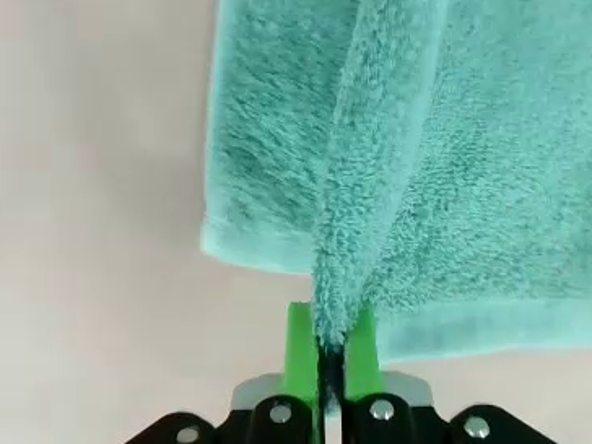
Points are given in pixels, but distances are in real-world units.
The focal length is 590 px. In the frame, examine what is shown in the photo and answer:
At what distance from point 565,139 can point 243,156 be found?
0.115m

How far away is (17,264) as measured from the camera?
8.66 inches

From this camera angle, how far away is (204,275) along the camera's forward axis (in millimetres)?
220

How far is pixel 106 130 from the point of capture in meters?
0.201

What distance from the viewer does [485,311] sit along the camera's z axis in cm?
21.8

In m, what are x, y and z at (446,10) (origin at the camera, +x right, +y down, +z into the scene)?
(0.048, -0.068, 0.179)

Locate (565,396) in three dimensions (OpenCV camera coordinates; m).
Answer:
(0.120, 0.081, 0.241)

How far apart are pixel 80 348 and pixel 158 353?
0.034 meters

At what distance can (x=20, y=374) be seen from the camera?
9.42 inches

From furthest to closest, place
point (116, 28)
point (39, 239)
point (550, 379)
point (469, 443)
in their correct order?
point (550, 379)
point (39, 239)
point (116, 28)
point (469, 443)

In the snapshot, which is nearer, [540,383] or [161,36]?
[161,36]

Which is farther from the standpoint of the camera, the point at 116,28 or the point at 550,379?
the point at 550,379

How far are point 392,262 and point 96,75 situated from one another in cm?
12.3

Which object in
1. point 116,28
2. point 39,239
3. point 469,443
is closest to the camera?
point 469,443

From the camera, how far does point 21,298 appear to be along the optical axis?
0.225 metres

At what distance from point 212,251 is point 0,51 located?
0.355 ft

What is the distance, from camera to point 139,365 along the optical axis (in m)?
0.235

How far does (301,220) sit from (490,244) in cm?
6.9

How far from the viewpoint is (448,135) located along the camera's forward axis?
0.192 meters

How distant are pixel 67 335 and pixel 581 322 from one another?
0.213 metres

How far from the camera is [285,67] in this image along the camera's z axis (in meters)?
0.192

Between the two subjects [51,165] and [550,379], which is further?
[550,379]

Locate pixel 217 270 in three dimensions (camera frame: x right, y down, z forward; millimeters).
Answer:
(-30, 18, 219)
